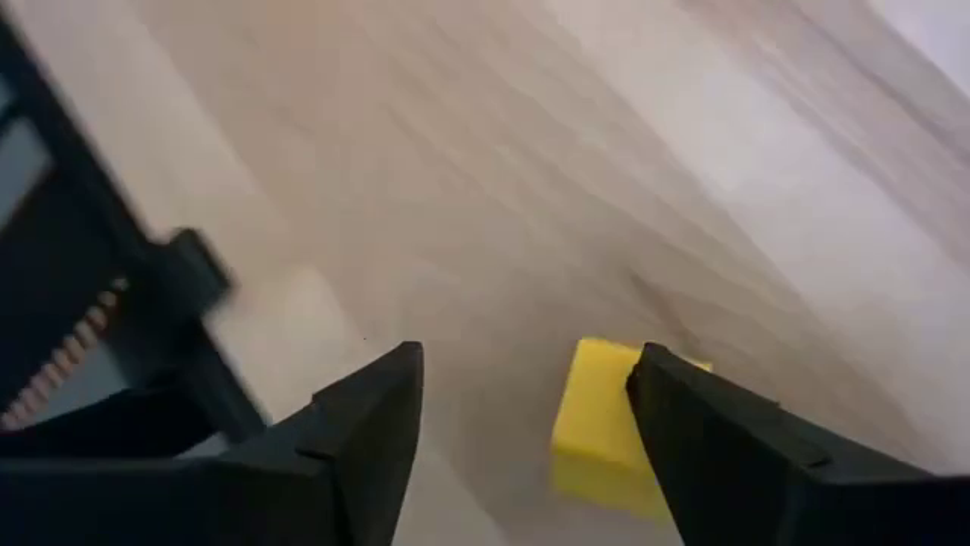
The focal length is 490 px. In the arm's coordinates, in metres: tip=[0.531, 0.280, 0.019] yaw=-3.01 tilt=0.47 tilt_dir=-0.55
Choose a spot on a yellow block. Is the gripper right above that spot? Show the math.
Yellow block: pixel (600, 464)
Going straight down, the gripper lands at: (545, 348)
Offset right in the image ≈ 0.015 m
Offset up in the image ≈ -0.021 m
Image right, in the arm's axes = (cos(yaw), sin(yaw)) = (cos(-3.01), sin(-3.01)) = (-0.991, -0.131)
Image up, in the arm's axes = (-sin(yaw), cos(yaw)) = (0.131, -0.991)
Move = offset right × image right + offset up × image up = 0.015 × (-0.991, -0.131) + (-0.021) × (0.131, -0.991) = (-0.018, 0.019) m
New position = tip + move = (0.531, 0.280) + (-0.018, 0.019) = (0.513, 0.299) m
Length of the move = √((-0.018)² + 0.019²) = 0.026 m
Lined up (within 0.02 m)? 0.026 ≥ 0.02, so no
